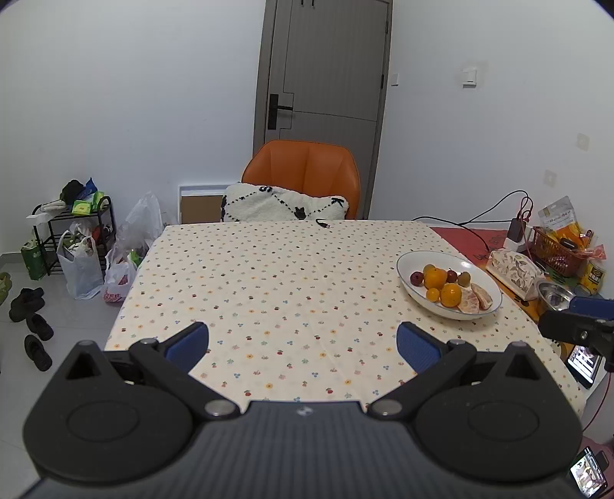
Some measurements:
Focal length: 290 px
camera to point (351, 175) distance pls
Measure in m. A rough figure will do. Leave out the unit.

1.05

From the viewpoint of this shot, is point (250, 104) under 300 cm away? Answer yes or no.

yes

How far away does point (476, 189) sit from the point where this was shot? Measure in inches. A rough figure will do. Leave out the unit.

42

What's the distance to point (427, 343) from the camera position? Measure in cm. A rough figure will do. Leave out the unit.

11

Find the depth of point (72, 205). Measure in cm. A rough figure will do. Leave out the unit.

137

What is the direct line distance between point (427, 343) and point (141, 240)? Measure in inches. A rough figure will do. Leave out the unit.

68

